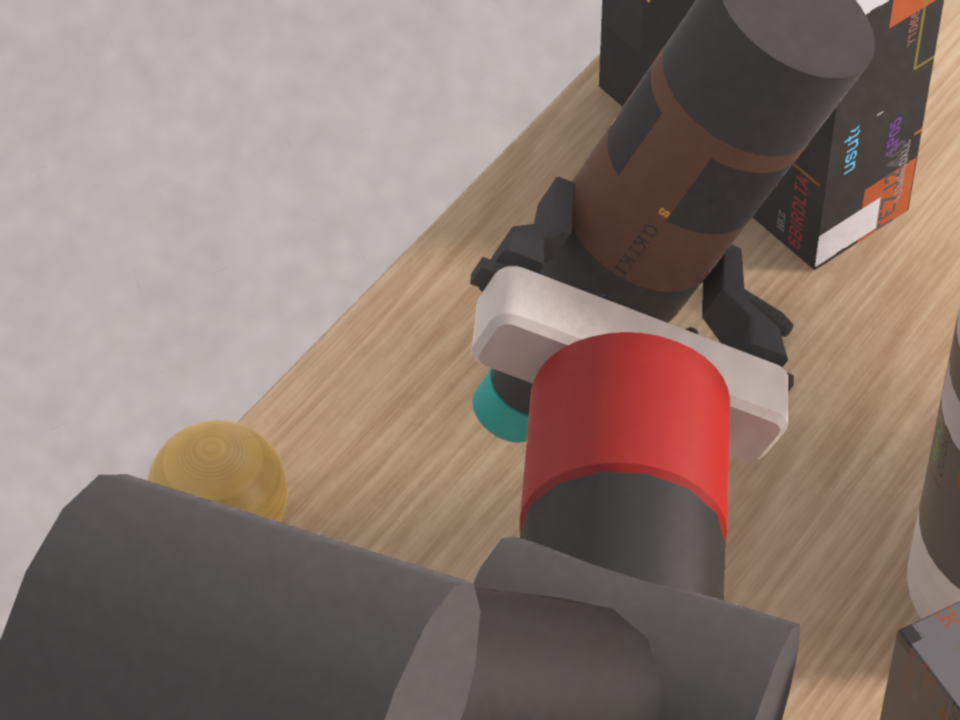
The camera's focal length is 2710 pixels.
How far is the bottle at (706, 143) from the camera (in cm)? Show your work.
Real size ≈ 5.9 cm
Edges: (635, 89), (770, 192)
Size in pixels = √((770 − 635)² + (192 − 89)²) = 170 px
Distance from the camera = focal length × real size / size in pixels = 2710 × 5.9 / 170 = 94.1 cm
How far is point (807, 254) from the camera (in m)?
1.191
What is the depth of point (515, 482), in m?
1.122
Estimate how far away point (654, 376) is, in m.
0.891
